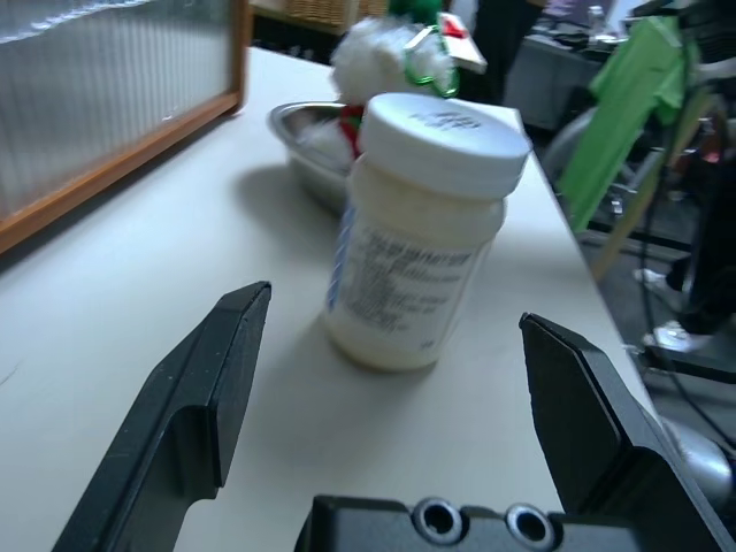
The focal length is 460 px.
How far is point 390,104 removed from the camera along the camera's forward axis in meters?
0.186

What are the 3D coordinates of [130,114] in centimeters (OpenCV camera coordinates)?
(-16.0, -11.0, 30.3)

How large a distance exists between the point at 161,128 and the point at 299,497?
11.52 inches

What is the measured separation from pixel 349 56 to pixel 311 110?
3.46 inches

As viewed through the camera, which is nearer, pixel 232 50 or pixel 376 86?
pixel 376 86

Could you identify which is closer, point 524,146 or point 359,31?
point 524,146

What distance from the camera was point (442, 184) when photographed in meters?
0.165

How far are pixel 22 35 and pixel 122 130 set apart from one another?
0.091m

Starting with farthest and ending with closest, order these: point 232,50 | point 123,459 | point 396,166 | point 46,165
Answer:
point 232,50 > point 46,165 > point 396,166 > point 123,459

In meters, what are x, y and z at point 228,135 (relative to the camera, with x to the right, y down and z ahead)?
(-0.124, -0.128, 0.404)

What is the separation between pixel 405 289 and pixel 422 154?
56mm

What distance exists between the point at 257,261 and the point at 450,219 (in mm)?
140

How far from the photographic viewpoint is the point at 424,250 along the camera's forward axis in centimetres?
18.0

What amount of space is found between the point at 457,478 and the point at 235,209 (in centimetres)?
22.0

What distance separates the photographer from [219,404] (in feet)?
0.232

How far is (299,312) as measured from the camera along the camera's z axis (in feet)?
0.803

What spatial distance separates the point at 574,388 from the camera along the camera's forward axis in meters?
0.085

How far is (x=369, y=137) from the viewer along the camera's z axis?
0.175m

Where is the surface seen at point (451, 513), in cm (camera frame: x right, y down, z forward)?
(1.1, 3.2, 6.0)

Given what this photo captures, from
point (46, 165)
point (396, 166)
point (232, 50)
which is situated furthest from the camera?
point (232, 50)

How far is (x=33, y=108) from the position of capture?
228 millimetres

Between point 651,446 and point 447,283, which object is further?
point 447,283

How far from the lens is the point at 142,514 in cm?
6.0
